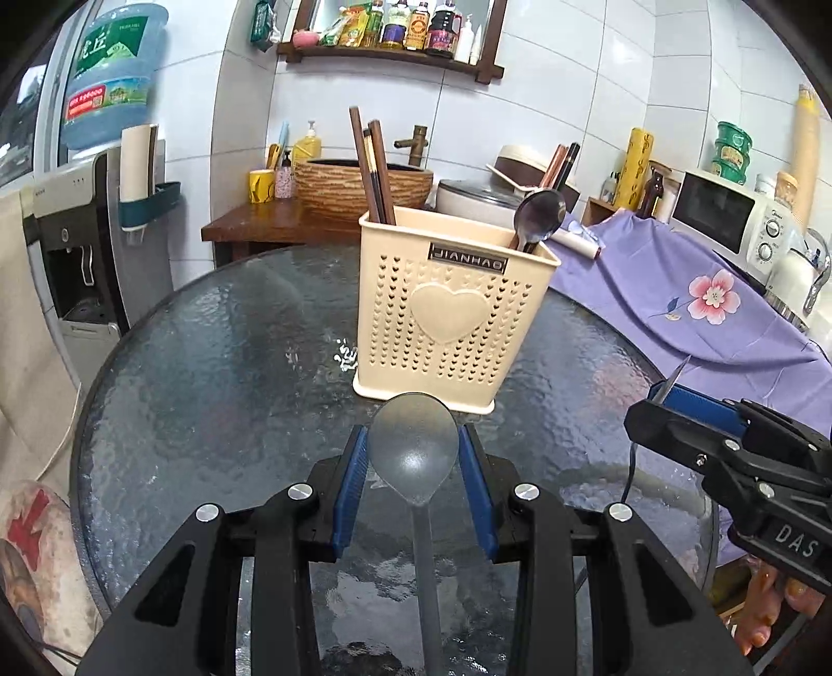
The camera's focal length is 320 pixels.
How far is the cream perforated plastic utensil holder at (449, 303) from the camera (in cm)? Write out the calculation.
Physical span ≈ 13.1 cm
Edges: (359, 298), (530, 324)
Apparent span = √((530 − 359)² + (324 − 298)²) = 173 px
Depth = focal length × physical span ÷ apparent span = 320 × 13.1 ÷ 173 = 24.2 cm
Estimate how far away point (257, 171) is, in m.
0.819
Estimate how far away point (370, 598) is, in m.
0.148
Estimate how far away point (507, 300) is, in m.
0.221
